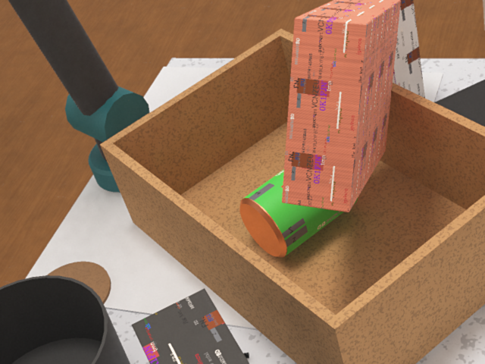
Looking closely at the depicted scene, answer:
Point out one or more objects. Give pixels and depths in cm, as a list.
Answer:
- box (339, 101): 75.6 cm

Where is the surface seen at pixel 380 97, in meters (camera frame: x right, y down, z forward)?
(0.132, -0.080, 0.880)

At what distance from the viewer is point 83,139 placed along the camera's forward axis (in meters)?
2.29

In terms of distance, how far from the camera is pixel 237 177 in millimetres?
1091

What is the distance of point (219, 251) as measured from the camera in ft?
2.86

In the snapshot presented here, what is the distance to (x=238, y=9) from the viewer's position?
258.6cm

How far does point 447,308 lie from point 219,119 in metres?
0.37

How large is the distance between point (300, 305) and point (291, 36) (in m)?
0.40

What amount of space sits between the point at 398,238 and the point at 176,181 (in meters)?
0.27

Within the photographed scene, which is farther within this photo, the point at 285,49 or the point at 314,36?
the point at 285,49

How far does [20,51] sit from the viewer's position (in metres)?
2.69

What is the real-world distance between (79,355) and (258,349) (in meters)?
0.19

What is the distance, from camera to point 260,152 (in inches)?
43.88

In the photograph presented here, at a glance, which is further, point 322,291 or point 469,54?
point 469,54

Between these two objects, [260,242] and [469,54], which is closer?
[260,242]

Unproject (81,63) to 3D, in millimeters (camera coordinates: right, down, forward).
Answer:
(-176, -129, 1009)

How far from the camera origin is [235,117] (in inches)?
42.96

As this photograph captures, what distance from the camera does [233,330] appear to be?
3.036 ft
